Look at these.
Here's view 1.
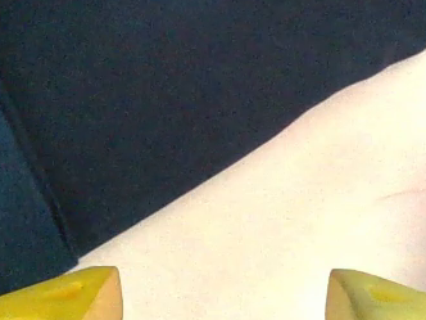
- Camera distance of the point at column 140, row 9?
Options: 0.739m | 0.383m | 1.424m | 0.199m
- 0.199m
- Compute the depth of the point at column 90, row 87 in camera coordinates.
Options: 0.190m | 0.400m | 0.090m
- 0.190m
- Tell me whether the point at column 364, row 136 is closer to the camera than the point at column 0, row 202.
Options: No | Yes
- No
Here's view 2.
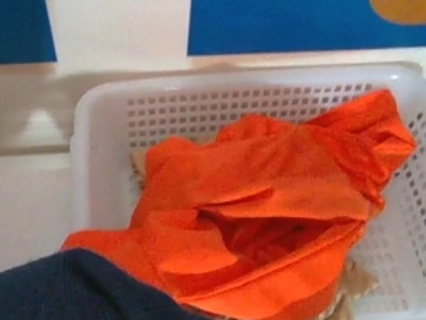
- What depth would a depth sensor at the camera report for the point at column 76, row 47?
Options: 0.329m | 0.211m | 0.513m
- 0.513m
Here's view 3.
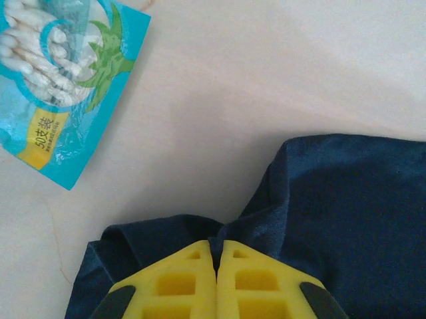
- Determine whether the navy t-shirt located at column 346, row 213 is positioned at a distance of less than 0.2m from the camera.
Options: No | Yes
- Yes
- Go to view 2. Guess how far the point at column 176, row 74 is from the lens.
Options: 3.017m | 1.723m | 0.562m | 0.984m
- 0.562m
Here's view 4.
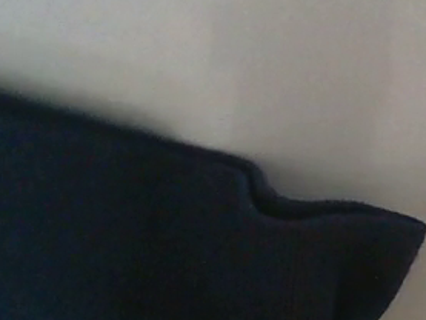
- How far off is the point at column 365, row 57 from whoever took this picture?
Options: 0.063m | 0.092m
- 0.092m
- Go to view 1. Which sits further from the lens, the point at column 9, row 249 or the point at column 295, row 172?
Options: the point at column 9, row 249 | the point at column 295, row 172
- the point at column 295, row 172
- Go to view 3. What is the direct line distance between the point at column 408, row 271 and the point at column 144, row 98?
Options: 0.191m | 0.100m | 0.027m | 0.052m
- 0.191m
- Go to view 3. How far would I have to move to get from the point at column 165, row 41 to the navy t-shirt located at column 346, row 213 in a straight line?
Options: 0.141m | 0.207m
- 0.141m
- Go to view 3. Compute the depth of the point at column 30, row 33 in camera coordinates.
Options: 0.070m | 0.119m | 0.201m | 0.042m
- 0.119m
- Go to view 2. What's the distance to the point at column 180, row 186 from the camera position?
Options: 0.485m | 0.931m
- 0.485m
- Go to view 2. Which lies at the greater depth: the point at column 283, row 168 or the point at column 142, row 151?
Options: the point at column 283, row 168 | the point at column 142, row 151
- the point at column 142, row 151
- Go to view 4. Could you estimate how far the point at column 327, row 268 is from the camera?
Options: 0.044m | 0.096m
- 0.096m
